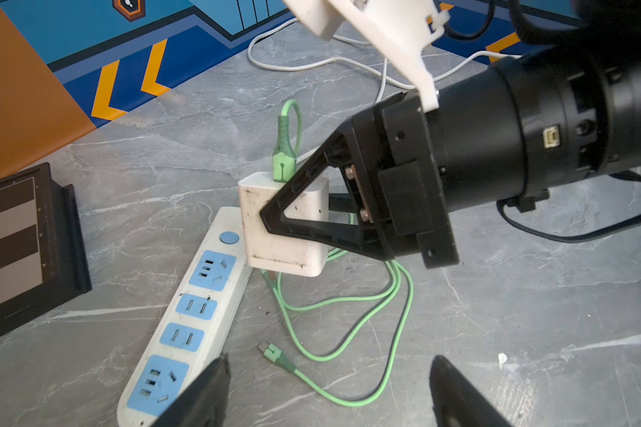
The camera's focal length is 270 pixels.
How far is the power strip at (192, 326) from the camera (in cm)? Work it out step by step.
Physical span ≈ 5.6 cm
Endpoints: (165, 312), (223, 343)
Span in pixels = √((223 − 165)² + (343 − 312)²) = 66 px
Depth = focal length × physical span ÷ span in pixels = 270 × 5.6 ÷ 66 = 22.9 cm
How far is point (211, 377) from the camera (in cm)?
7.9
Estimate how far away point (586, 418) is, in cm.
21.6
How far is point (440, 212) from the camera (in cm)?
10.1
